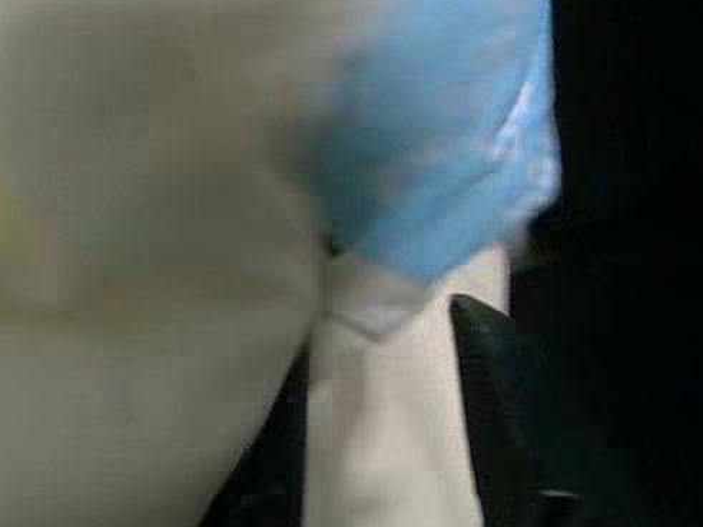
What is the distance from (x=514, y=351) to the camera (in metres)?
0.086

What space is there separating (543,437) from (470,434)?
0.068 ft

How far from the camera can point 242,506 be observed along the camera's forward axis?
6.5 centimetres

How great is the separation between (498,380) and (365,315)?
0.082 feet

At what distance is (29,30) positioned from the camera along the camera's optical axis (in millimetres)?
79

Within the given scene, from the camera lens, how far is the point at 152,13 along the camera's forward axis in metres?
0.084

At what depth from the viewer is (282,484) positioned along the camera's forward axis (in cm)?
6.8

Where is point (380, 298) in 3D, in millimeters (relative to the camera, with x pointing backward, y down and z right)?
(-98, 6, 5)

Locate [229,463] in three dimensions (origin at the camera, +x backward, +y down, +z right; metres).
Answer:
(-0.068, 0.023, -0.014)

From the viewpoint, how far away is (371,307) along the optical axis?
97 mm

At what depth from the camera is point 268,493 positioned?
6.7cm

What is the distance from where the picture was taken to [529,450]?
0.233 feet

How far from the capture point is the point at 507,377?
0.081m

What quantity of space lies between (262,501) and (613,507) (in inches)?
1.60

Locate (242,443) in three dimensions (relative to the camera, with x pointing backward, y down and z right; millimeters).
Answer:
(-70, 21, -13)

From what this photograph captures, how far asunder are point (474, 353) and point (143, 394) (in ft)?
0.157
